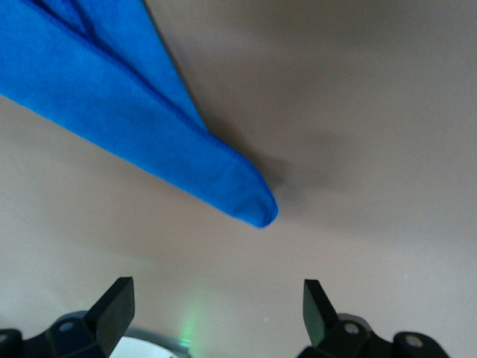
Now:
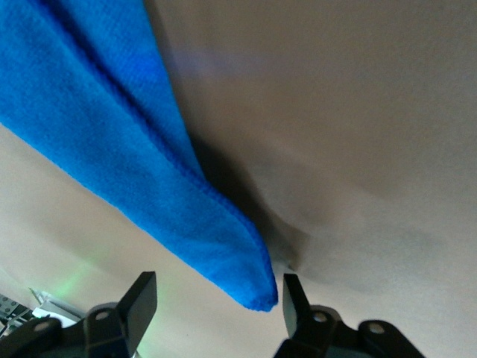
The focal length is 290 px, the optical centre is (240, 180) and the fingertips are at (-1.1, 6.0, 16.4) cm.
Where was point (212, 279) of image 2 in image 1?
[234, 215]
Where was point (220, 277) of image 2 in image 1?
[239, 211]
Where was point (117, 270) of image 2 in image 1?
[163, 256]
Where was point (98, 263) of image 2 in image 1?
[147, 256]
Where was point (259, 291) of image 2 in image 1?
[265, 209]
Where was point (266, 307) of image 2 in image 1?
[273, 218]
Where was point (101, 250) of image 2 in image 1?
[150, 239]
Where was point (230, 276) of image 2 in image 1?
[245, 208]
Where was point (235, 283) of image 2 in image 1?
[249, 211]
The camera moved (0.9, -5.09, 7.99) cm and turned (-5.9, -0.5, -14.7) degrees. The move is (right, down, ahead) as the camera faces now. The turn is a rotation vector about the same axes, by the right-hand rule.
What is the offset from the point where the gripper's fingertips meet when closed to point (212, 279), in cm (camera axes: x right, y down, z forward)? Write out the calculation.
In image 1: (234, 215)
Lens distortion: small
Corrected for the turn = (234, 215) rotated by (5.9, 0.5, 14.7) degrees = (232, 183)
Disparity in y = 183 - 279 = -96 px
Pixels from centre = 183 - 180 = 3 px
Depth = (focal length · move down - pixels from centre · move ahead) / disparity = (290 · (-5.09) - 3 · 7.99) / (-96) = (-1476.1 - 23.97) / (-96) = -1500.07 / (-96) = 15.6 cm
Right of the camera = (x - centre x) · depth / focal length = (212 - 240) · 15.6 / 290 = -1.5 cm
Down from the camera = (y - centre y) · depth / focal length = (279 - 180) · 15.6 / 290 = 5.3 cm
Offset = (right, down, depth) - fingertips = (-1.5, 5.3, 15.6) - (-1.1, 6.0, 16.4) = (-0.4, -0.7, -0.8) cm
Between the fingers? yes
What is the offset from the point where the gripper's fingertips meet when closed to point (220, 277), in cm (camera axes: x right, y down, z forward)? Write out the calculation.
In image 1: (239, 211)
Lens distortion: small
Corrected for the turn = (239, 211) rotated by (5.9, 0.5, 14.7) degrees = (238, 180)
Disparity in y = 180 - 277 = -97 px
Pixels from centre = 180 - 180 = 0 px
Depth = (focal length · move down - pixels from centre · move ahead) / disparity = (290 · (-5.09) - 0 · 7.99) / (-97) = (-1476.1 - 0) / (-97) = -1476.1 / (-97) = 15.2 cm
Right of the camera = (x - centre x) · depth / focal length = (220 - 240) · 15.2 / 290 = -1.0 cm
Down from the camera = (y - centre y) · depth / focal length = (277 - 180) · 15.2 / 290 = 5.1 cm
Offset = (right, down, depth) - fingertips = (-1.0, 5.1, 15.2) - (-1.1, 6.0, 16.4) = (0.1, -0.9, -1.2) cm
Between the fingers? yes
